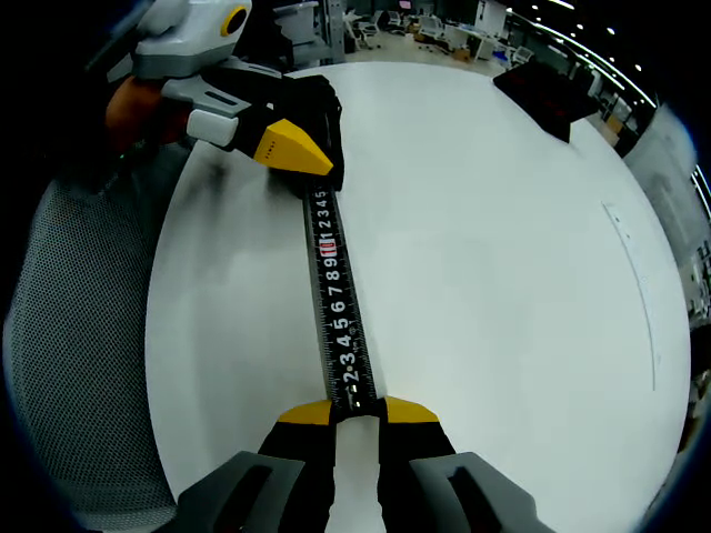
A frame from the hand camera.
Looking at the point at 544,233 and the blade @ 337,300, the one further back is the point at 544,233.
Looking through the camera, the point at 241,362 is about 13 cm away.
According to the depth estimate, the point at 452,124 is 23 cm from the camera.
